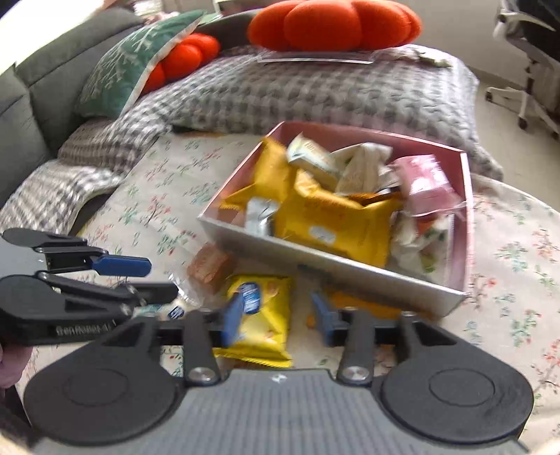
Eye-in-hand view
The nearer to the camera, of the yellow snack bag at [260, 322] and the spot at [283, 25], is the yellow snack bag at [260, 322].
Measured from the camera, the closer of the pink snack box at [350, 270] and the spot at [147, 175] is the pink snack box at [350, 270].
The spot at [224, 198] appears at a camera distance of 27.3 cm.
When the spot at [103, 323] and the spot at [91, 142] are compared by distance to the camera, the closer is the spot at [103, 323].
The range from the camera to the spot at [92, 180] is 35.8 cm.
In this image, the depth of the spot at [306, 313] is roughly 21.4 cm.
